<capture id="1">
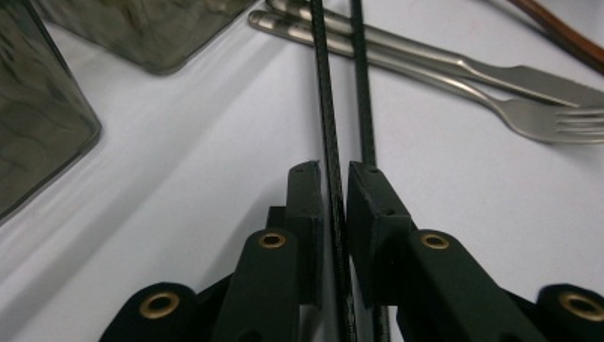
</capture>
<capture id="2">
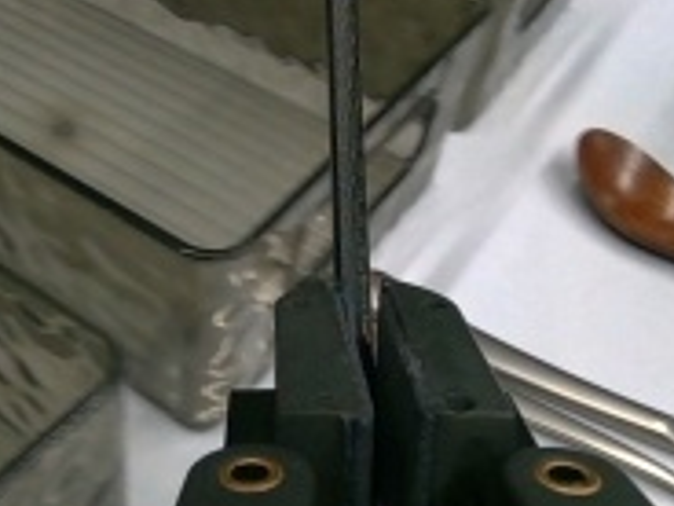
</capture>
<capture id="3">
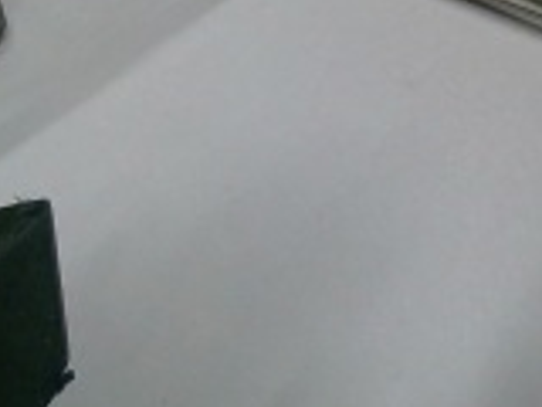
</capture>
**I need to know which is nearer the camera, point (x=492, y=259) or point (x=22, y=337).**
point (x=22, y=337)

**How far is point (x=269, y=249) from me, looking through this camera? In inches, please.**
6.3 inches

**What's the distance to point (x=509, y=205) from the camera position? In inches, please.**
6.7 inches

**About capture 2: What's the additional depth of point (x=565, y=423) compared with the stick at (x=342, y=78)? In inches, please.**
5.1 inches

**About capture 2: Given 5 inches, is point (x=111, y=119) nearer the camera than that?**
no

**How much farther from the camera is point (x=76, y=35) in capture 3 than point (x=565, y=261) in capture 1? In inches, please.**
3.3 inches

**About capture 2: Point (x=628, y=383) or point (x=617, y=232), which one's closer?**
point (x=628, y=383)

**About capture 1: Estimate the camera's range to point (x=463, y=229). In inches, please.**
4.8 inches

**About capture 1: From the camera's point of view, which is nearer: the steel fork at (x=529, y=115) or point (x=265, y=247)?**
point (x=265, y=247)

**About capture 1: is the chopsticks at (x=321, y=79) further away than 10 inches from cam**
no

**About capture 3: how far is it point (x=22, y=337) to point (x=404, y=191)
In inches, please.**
4.3 inches

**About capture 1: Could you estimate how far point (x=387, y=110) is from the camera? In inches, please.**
5.8 inches

